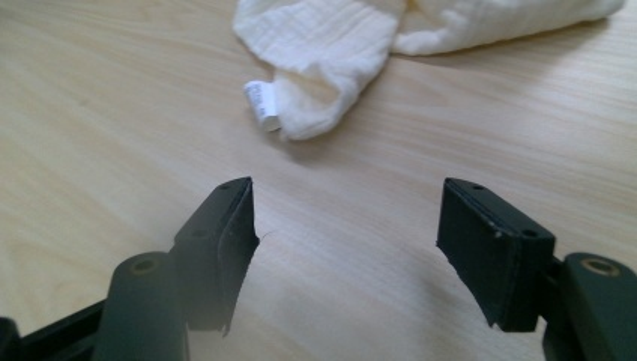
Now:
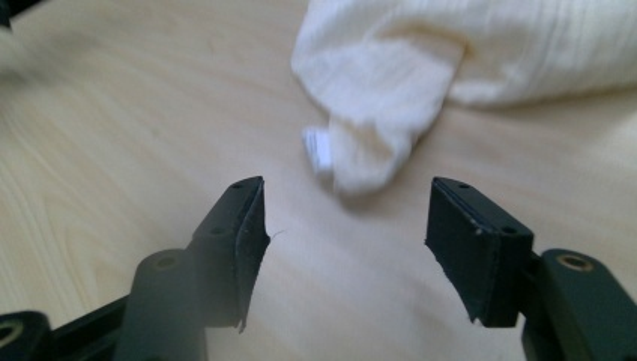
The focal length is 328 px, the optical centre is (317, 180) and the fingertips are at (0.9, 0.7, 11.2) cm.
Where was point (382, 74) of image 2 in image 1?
[326, 27]
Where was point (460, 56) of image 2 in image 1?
[403, 8]
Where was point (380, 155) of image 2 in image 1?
[327, 99]
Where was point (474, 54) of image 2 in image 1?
[416, 5]
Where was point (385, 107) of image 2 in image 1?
[331, 56]
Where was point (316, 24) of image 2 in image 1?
out of view
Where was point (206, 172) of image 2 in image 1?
[144, 137]
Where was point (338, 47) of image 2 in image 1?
[281, 6]
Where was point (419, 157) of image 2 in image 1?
[367, 104]
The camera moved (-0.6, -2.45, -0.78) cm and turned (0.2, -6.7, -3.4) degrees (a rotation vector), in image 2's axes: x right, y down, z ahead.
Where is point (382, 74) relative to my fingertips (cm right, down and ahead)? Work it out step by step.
In image 1: (326, 27)
Lens distortion: small
Without the rotation = (326, 27) rotated by (-0.2, 6.7, 3.4) degrees = (374, 29)
Disparity in y = 29 - 74 = -45 px
Pixels from centre = 29 - 180 = -151 px
Depth = (focal length * move down - pixels from centre * move ahead) / disparity = (328 * (-2.45) - (-151) * (-0.78)) / (-45) = (-803.6 - 117.78) / (-45) = -921.38 / (-45) = 20.5 cm
Right of the camera = (x - centre x) * depth / focal length = (382 - 317) * 20.5 / 328 = 4.1 cm
Down from the camera = (y - centre y) * depth / focal length = (74 - 180) * 20.5 / 328 = -6.6 cm
Offset = (right, down, depth) - fingertips = (4.1, -6.6, 20.5) - (0.9, 0.7, 11.2) = (3.2, -7.3, 9.3) cm
Is that point where the fingertips would close? no
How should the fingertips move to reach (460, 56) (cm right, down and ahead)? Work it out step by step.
In image 1: (403, 8)
Lens distortion: small
Without the rotation = (403, 8) rotated by (-0.2, 6.7, 3.4) degrees = (456, 9)
Disparity in y = 9 - 56 = -47 px
Pixels from centre = 9 - 180 = -171 px
Depth = (focal length * move down - pixels from centre * move ahead) / disparity = (328 * (-2.45) - (-171) * (-0.78)) / (-47) = (-803.6 - 133.38) / (-47) = -936.98 / (-47) = 19.9 cm
Right of the camera = (x - centre x) * depth / focal length = (460 - 317) * 19.9 / 328 = 8.7 cm
Down from the camera = (y - centre y) * depth / focal length = (56 - 180) * 19.9 / 328 = -7.5 cm
Offset = (right, down, depth) - fingertips = (8.7, -7.5, 19.9) - (0.9, 0.7, 11.2) = (7.8, -8.2, 8.7) cm
Is that point where the fingertips would close? no
